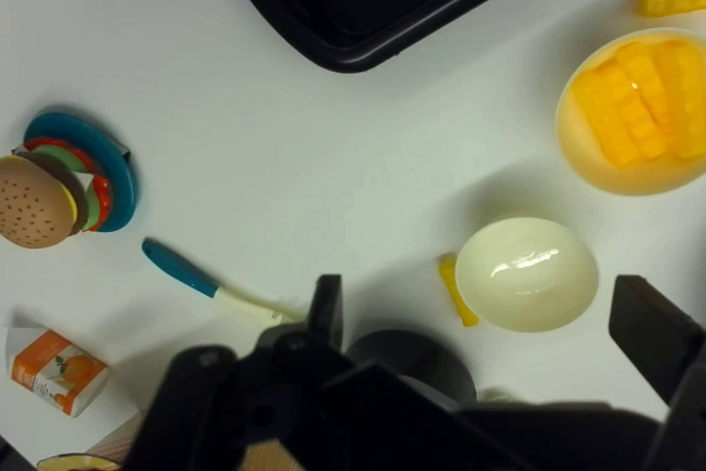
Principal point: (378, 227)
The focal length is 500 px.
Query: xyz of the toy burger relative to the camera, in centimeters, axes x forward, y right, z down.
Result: (33.7, -21.6, -2.5)
